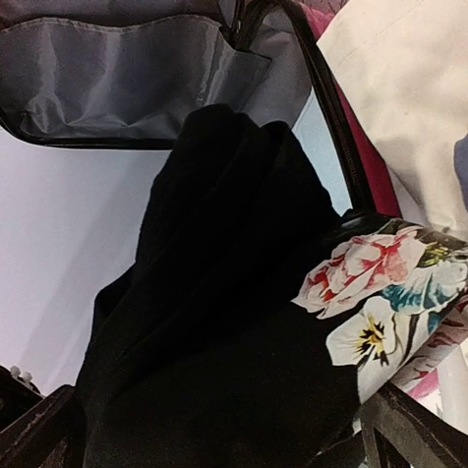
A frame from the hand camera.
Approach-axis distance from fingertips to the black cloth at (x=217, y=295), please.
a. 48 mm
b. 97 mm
a. 48 mm
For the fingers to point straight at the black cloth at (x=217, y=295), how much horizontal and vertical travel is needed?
Left: 2 mm, up: 8 mm.
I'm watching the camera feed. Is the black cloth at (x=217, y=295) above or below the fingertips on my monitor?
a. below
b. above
b. above
